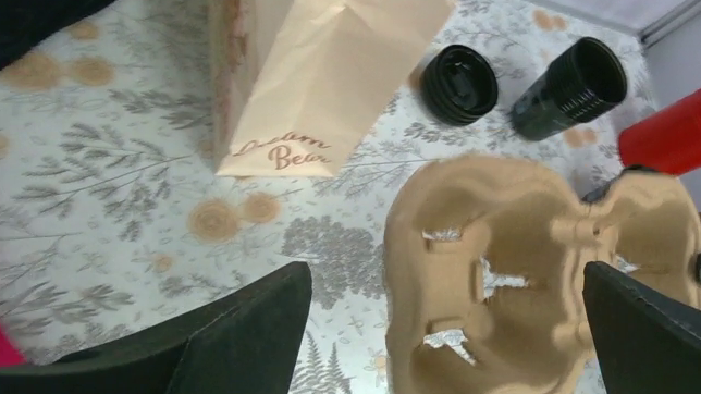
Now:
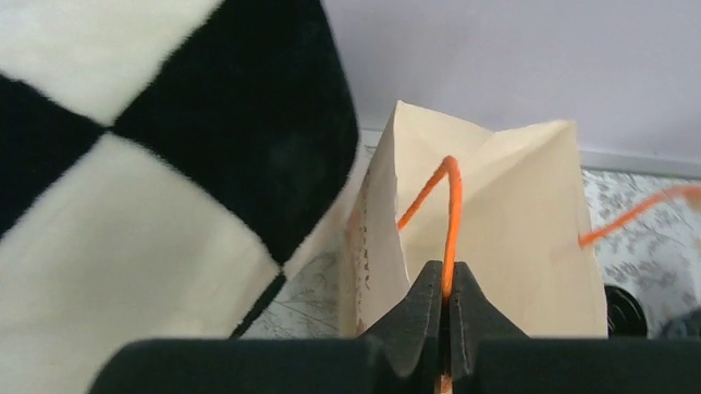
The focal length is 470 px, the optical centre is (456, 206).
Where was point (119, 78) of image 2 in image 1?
out of view
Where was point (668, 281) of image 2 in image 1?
[518, 75]
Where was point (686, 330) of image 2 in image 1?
[529, 93]
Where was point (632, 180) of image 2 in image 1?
out of view
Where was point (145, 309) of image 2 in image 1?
out of view
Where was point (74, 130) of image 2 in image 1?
out of view
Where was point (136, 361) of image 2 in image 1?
on the gripper
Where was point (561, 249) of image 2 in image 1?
out of view
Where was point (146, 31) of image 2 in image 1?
out of view
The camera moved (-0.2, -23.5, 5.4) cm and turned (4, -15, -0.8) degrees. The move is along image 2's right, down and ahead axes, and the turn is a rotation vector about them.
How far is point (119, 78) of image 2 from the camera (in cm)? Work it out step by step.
In image 1: out of view, so can't triangulate
Estimated depth ~ 20.2 cm
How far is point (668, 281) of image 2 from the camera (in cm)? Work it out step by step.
In image 1: (518, 75)
Lens distortion: small
Corrected for the turn = (518, 75) rotated by (-4, 15, 0.8) degrees = (650, 104)
Shift in y = 104 - 281 = -177 px
Pixels from centre = 104 - 206 = -102 px
Depth = (focal length * move down - pixels from centre * move ahead) / shift = (470 * (-23.5) - (-102) * 5.4) / (-177) = (-11045 - (-550.8)) / (-177) = -10494.2 / (-177) = 59.3 cm
